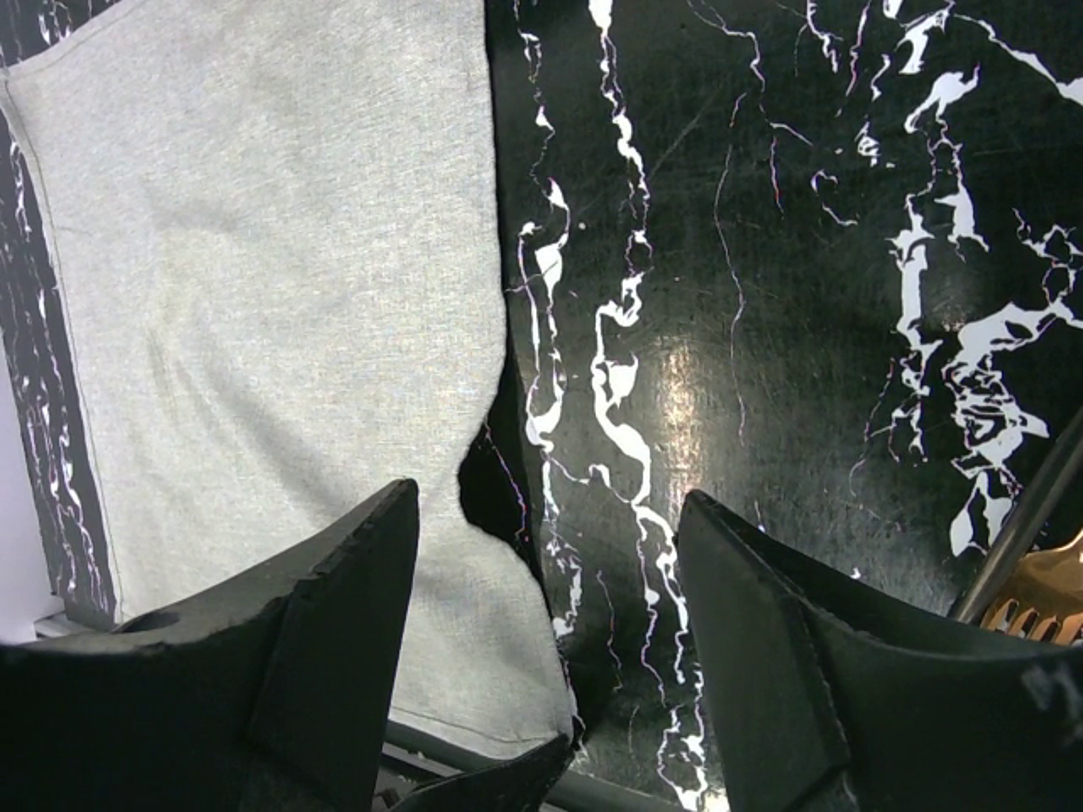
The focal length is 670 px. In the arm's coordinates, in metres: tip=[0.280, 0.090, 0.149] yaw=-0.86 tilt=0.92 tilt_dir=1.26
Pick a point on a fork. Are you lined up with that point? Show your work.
Fork: pixel (1036, 604)
Going straight down, the gripper lands at: (739, 424)
Gap right in the picture ~ 0.100 m
Gap up in the picture ~ -0.052 m
Picture right, in the arm's axes = (cos(yaw), sin(yaw)) = (cos(-0.86), sin(-0.86)) = (0.652, -0.758)
Picture up, in the arm's axes = (-sin(yaw), cos(yaw)) = (0.758, 0.652)
Move = gap right * picture right + gap up * picture up = 0.100 * (0.652, -0.758) + (-0.052) * (0.758, 0.652) = (0.026, -0.110) m
Goal = tip + move = (0.280, 0.090) + (0.026, -0.110) = (0.306, -0.020) m
Distance to move = sqrt(0.026**2 + (-0.110)**2) = 0.113 m
Lined up (within 0.02 m)? 0.113 >= 0.02, so no
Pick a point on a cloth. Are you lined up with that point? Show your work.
Cloth: pixel (264, 176)
Going straight down, the gripper lands at: (739, 424)
Gap right in the picture ~ -0.291 m
Gap up in the picture ~ 0.130 m
Picture right, in the arm's axes = (cos(yaw), sin(yaw)) = (cos(-0.86), sin(-0.86)) = (0.652, -0.758)
Picture up, in the arm's axes = (-sin(yaw), cos(yaw)) = (0.758, 0.652)
Move = gap right * picture right + gap up * picture up = -0.291 * (0.652, -0.758) + 0.130 * (0.758, 0.652) = (-0.091, 0.305) m
Goal = tip + move = (0.280, 0.090) + (-0.091, 0.305) = (0.189, 0.395) m
Distance to move = sqrt((-0.091)**2 + 0.305**2) = 0.318 m
Lined up (within 0.02 m)? 0.318 >= 0.02, so no
